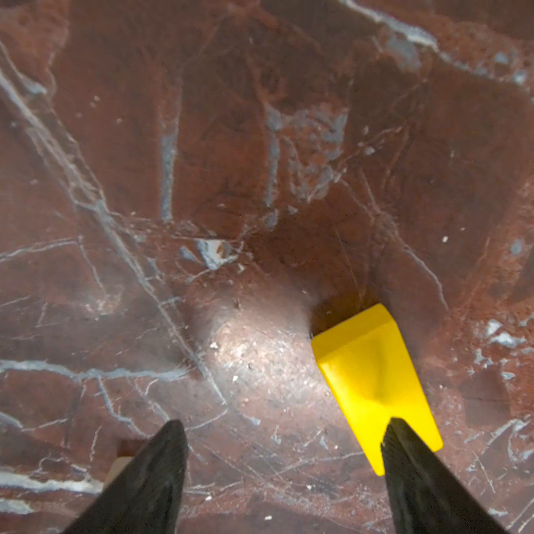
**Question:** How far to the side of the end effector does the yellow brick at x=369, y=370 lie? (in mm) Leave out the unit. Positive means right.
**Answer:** 28

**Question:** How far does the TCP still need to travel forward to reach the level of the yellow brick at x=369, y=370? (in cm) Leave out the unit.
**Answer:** 1.2

